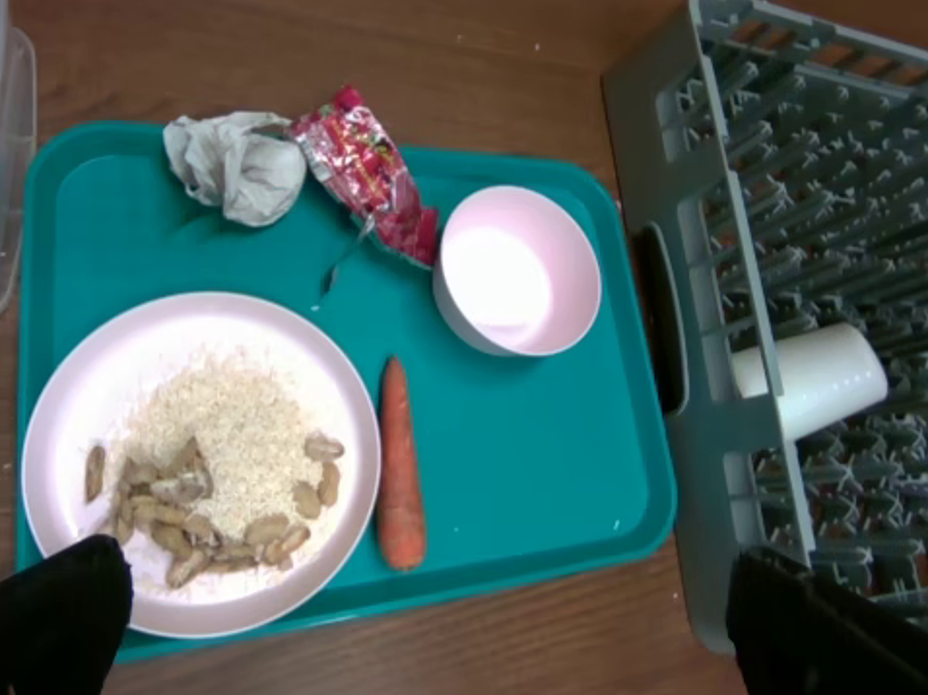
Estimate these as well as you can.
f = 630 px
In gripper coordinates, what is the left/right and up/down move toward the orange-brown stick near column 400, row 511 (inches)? 0.7 in left and 7.0 in down.
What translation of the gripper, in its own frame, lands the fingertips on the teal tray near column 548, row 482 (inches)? 3.2 in right, 8.1 in down and 11.1 in forward.
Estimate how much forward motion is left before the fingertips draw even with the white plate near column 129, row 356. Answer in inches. 9.5 in.
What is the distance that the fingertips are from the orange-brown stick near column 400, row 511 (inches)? 11.2 in.
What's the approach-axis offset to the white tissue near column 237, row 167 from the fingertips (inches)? 11.7 in.
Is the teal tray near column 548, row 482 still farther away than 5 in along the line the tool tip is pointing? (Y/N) Y.
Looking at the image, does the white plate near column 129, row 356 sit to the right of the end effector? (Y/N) N.
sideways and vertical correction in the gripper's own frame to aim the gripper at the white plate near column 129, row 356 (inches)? 6.6 in left and 3.4 in down.
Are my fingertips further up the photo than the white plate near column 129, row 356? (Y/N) N.
